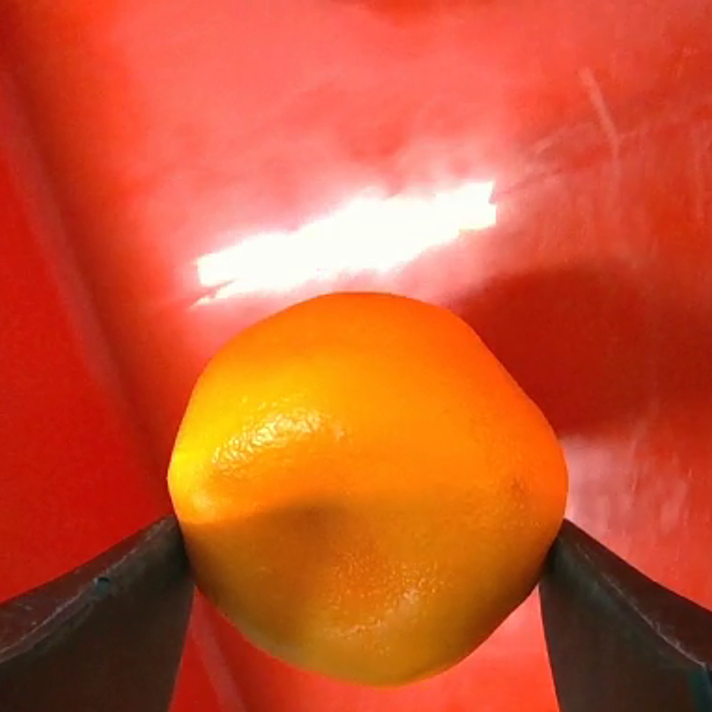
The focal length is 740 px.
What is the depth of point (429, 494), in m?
0.115
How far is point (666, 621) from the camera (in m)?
0.090
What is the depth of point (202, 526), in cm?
12.2
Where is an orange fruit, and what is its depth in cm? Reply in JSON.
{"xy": [369, 476], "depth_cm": 11.5}
